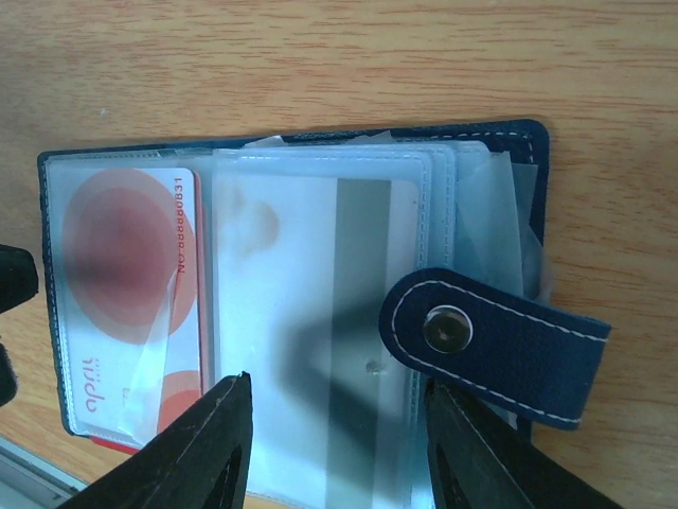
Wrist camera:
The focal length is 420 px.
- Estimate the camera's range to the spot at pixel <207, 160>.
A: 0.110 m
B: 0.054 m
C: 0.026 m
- A: 0.110 m
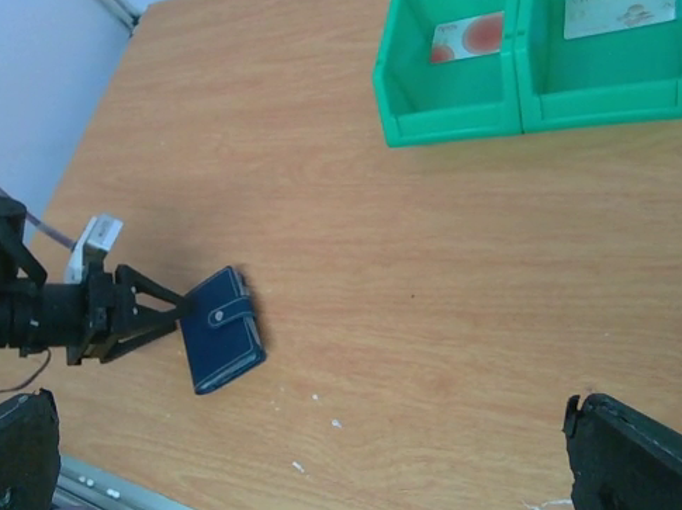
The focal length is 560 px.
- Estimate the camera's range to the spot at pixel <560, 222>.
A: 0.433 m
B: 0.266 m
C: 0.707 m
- A: 0.433 m
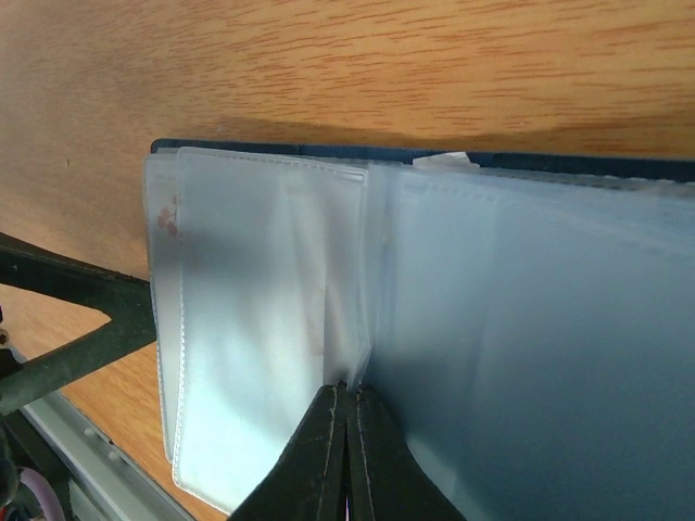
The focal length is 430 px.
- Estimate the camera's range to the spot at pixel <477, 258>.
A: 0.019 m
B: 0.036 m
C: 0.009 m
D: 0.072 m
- D: 0.072 m
